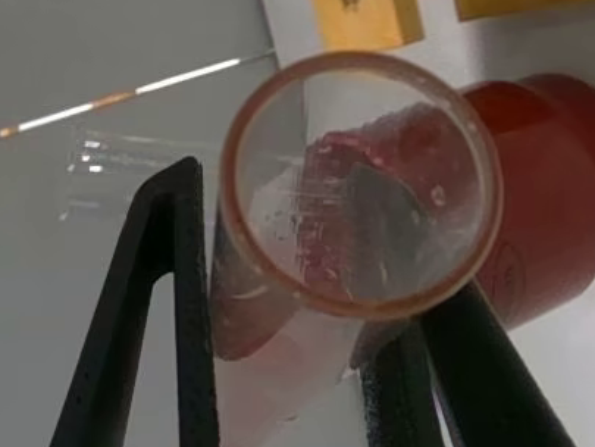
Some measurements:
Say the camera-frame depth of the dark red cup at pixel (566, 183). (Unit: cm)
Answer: About 28.9 centimeters.
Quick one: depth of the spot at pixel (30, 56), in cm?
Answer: About 41.9 centimeters.
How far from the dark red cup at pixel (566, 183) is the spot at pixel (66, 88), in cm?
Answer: About 23.8 centimeters.
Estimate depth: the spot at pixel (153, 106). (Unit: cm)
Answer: About 45.1 centimeters.
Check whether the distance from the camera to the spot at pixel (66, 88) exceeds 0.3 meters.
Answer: Yes.
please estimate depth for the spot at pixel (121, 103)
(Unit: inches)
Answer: About 17.5 inches.
